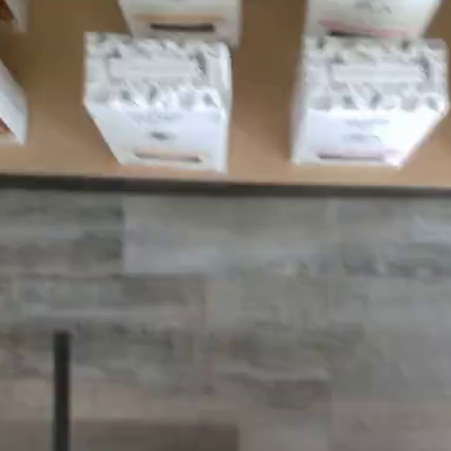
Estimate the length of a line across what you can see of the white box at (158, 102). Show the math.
Actual span ≈ 12.4 cm
Edge pixels: (85, 97), (229, 107)
Span in the image = sqrt((229 - 85)^2 + (107 - 97)^2) = 144 px
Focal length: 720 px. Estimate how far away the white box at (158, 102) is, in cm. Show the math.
Depth = focal length * actual span / span in the image = 720 * 12.4 / 144 = 62.0 cm
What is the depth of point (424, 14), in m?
0.71
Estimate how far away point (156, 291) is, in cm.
85.7
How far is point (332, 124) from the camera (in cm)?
65.3
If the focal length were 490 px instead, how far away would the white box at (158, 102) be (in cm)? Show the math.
Depth = focal length * actual span / span in the image = 490 * 12.4 / 144 = 42.2 cm
